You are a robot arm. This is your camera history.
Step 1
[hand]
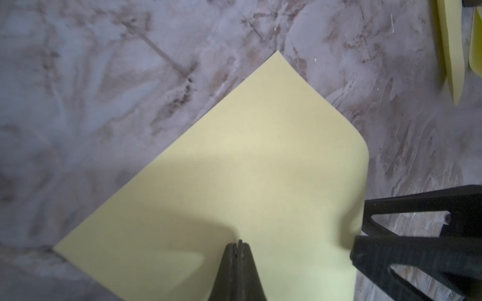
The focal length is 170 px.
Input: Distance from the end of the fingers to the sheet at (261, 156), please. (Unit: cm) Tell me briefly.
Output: Close to 5.1 cm.
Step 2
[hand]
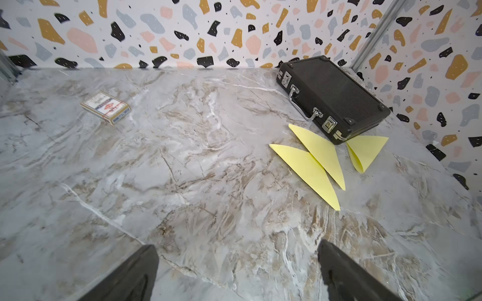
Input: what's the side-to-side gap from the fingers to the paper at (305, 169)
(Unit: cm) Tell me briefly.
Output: 16.2 cm to the right or so.
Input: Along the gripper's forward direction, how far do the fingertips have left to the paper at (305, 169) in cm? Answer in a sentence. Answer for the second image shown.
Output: I'd say 28.6 cm.
